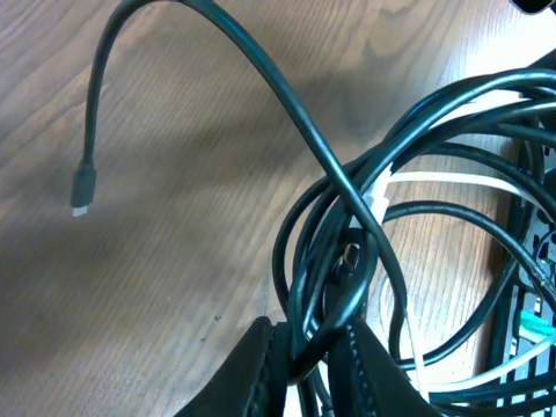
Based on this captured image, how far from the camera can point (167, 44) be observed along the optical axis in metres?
0.345

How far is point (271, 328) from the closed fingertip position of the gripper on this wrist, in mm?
13

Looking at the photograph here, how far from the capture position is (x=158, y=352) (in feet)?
0.856

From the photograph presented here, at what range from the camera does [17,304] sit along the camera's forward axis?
0.255m

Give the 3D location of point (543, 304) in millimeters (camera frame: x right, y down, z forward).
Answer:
(239, 86, 314)

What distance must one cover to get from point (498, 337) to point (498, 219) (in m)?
0.117

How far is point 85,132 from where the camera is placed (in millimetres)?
297

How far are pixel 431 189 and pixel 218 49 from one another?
0.789 ft

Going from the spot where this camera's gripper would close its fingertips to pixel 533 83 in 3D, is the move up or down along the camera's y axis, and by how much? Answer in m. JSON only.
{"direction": "up", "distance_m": 0.072}

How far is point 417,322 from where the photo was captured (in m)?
0.305

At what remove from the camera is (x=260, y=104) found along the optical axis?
343 mm

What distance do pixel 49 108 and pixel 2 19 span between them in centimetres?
8.8

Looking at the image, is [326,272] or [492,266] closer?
[326,272]

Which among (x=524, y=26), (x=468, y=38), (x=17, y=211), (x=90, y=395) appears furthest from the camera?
(x=524, y=26)

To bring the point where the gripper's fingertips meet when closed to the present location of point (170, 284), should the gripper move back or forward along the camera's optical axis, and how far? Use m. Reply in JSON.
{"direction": "forward", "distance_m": 0.182}

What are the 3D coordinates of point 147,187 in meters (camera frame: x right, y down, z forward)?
(-0.099, -0.016, 0.298)

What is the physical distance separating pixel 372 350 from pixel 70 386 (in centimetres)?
24.2

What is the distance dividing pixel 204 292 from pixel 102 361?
0.076 m

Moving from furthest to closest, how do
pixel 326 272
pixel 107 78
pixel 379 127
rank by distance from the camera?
pixel 379 127 → pixel 107 78 → pixel 326 272

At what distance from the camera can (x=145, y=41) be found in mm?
341

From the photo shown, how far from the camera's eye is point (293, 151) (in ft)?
1.096

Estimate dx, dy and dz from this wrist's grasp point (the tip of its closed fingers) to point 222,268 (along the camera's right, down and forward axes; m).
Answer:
(-0.049, 0.011, 0.193)

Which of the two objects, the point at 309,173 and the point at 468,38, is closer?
the point at 309,173

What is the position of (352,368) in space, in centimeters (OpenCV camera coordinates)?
(1.5, 3.2, 7.4)

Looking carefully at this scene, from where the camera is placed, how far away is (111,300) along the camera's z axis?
266 mm

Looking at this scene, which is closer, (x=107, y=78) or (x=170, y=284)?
(x=170, y=284)

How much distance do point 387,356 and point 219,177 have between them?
0.257 m
